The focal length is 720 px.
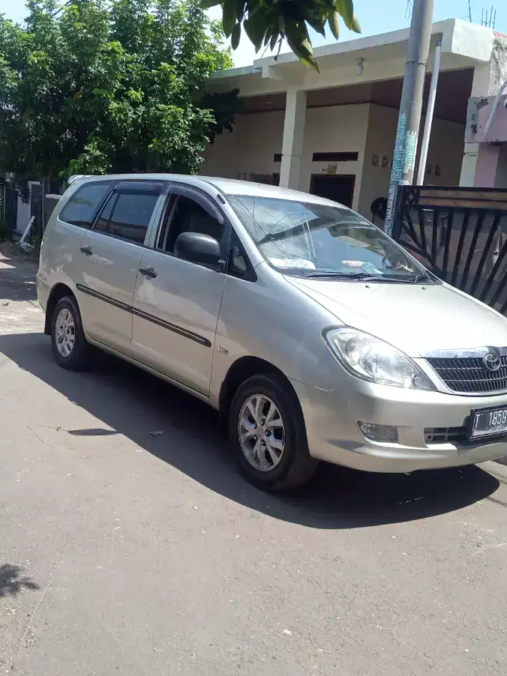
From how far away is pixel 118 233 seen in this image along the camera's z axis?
6.14 m

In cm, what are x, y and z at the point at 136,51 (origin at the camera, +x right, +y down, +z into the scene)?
(-216, -531, 1315)

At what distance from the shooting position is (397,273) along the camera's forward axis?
5.25 metres

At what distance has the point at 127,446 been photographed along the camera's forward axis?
16.6ft

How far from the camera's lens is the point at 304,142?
14.9 meters

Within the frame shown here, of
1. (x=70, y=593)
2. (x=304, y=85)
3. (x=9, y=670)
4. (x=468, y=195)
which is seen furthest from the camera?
(x=304, y=85)

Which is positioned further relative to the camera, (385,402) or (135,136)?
(135,136)

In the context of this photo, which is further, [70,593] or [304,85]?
[304,85]

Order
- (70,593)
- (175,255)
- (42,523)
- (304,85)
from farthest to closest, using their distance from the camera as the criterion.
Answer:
1. (304,85)
2. (175,255)
3. (42,523)
4. (70,593)

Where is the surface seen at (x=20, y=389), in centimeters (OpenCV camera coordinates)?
(-200, 44, 619)

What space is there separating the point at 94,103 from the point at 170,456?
910 cm

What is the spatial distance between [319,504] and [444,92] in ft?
31.6

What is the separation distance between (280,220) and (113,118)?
7.82 m

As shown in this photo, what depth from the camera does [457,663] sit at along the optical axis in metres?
2.95

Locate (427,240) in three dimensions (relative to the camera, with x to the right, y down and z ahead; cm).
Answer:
(187, -105, 768)

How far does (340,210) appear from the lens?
19.1 ft

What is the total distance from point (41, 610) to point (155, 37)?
1193 cm

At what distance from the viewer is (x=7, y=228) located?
1966cm

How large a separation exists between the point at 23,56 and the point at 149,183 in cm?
787

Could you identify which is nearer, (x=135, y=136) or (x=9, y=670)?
(x=9, y=670)

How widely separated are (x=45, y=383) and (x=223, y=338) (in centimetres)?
238

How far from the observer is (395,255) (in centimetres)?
556

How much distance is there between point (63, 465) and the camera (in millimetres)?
4652
